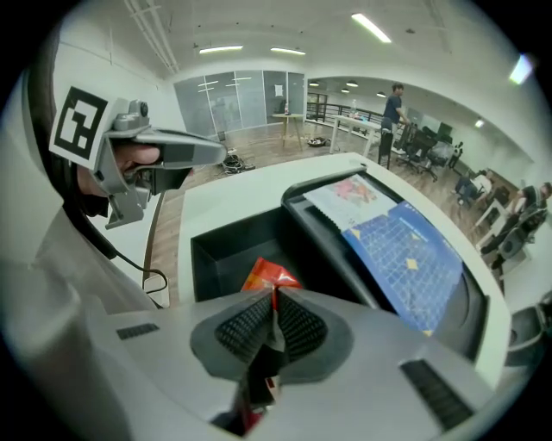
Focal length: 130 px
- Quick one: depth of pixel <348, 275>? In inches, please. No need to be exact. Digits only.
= 3
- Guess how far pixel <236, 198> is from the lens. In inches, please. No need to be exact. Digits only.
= 10
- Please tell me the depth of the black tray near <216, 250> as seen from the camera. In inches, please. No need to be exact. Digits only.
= 6
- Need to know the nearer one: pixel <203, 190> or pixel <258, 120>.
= pixel <203, 190>
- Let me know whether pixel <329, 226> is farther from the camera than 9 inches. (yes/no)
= No.
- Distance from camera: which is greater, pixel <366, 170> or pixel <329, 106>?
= pixel <329, 106>
